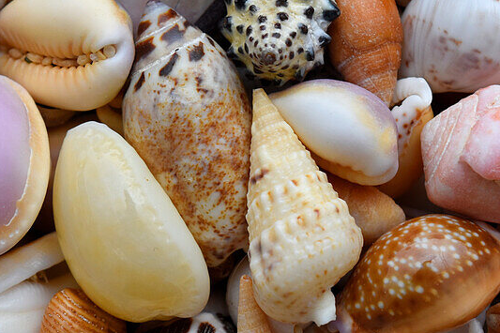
What gripper opening do I need for the cone shell seen at (294,225), in cm?
1.2 cm
What gripper opening do I need for the seashell seen at (190,127), in cm?
1.5 cm
Could you estimate how far the seashell seen at (190,127) is from the camera?
(1) 23.1 cm
(2) 11.9 cm
(2) 11.9 cm
The seashell seen at (190,127) — real length?
(1) 3.2 cm
(2) 2.0 cm
(1) 3.2 cm
Okay, and how long is the cone shell seen at (294,225)?
(1) 5.4 cm
(2) 2.7 cm
(2) 2.7 cm
